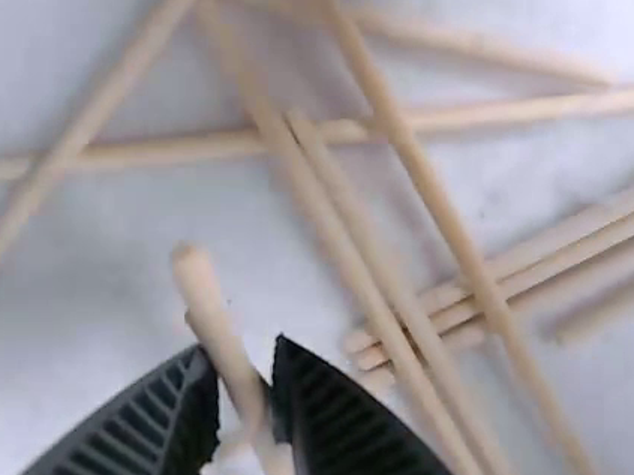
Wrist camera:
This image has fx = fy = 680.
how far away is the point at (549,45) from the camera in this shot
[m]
It's about 0.150 metres away.
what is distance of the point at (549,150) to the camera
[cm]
Approximately 15.8 centimetres.
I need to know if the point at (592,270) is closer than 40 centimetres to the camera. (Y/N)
Y
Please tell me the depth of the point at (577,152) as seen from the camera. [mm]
About 158 millimetres.
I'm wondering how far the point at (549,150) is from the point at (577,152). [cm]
approx 0.6 centimetres
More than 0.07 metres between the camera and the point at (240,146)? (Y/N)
Y
